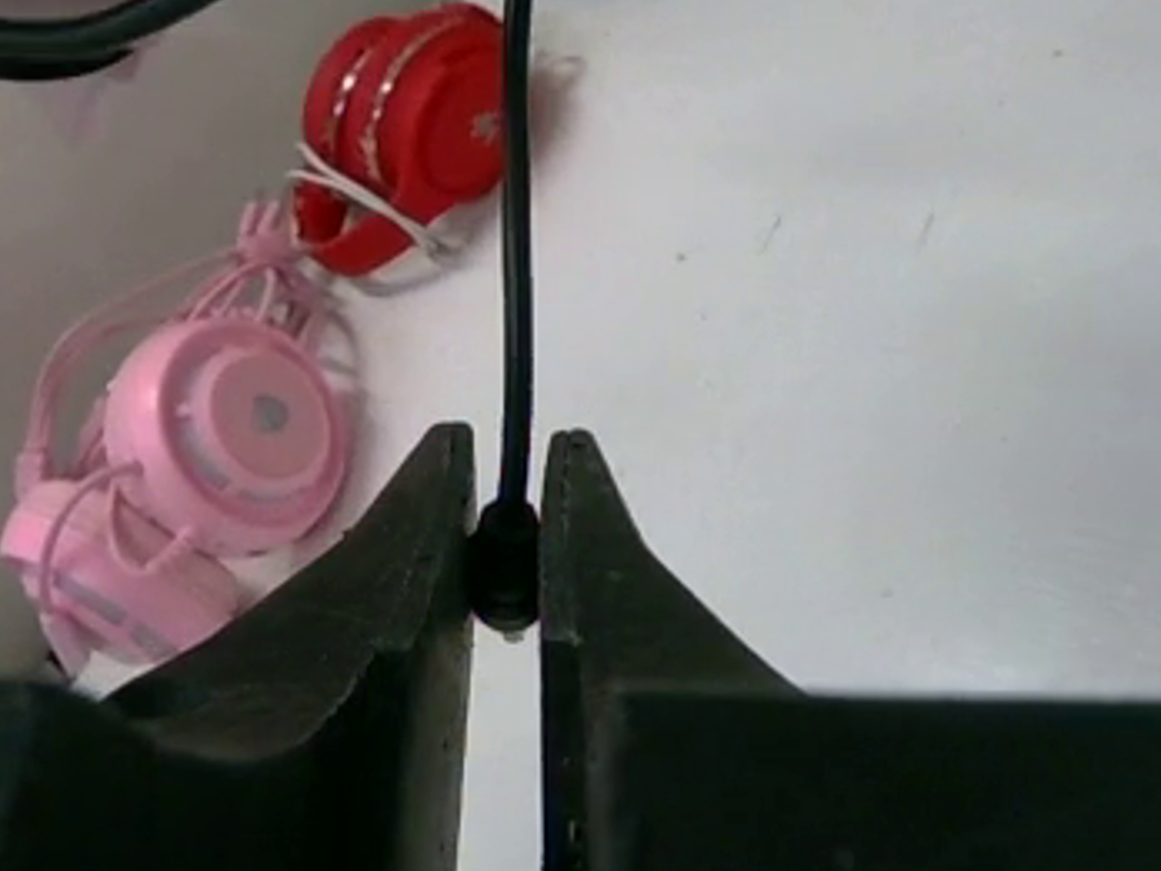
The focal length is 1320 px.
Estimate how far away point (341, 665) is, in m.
0.08
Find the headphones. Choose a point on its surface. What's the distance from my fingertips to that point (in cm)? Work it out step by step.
Where the fingertips would meet: at (511, 462), depth ≈ 14.9 cm
Headphones: at (211, 452), depth ≈ 52.1 cm
Ahead = object depth − fingertip depth = 52.1 − 14.9 = 37.2 cm
Right of the fingertips ≈ -13.4 cm
Down from the fingertips ≈ 4.4 cm
Straight-line distance = √(ahead² + right² + down²) = √(37.2² + (-13.4)² + 4.4²) = 39.8 cm
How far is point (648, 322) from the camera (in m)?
0.50
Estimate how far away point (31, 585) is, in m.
0.53
